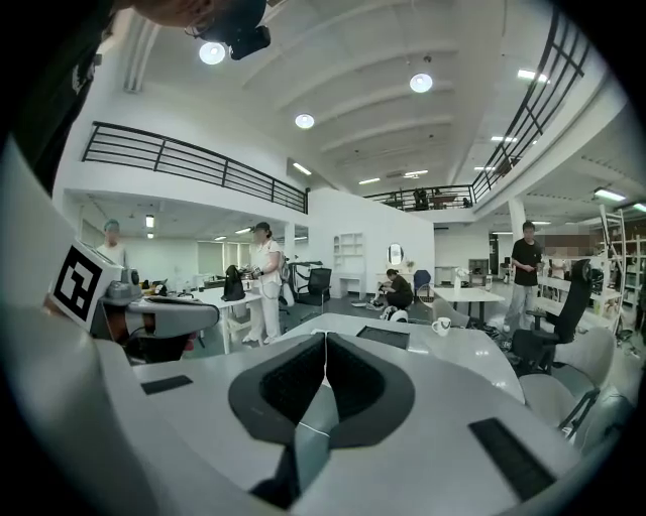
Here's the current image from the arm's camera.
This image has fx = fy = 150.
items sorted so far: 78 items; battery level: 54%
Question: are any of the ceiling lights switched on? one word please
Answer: yes

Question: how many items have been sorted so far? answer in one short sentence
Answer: 78 items have been sorted so far.

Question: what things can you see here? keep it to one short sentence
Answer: there are white tables, office chairs, a mug, a black backpack, shelves, a ladder, railings and a few people.

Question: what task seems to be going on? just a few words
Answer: no clear task, people around an office

Question: Tell which is farther away: the spot at pixel (415, 168) or the point at (384, 336).
Answer: the spot at pixel (415, 168)

Question: the depth at the spot at pixel (329, 174)?
Answer: 694 cm

Question: How far is the point at (384, 336) to the white cup at (442, 328)?
Answer: 37 cm

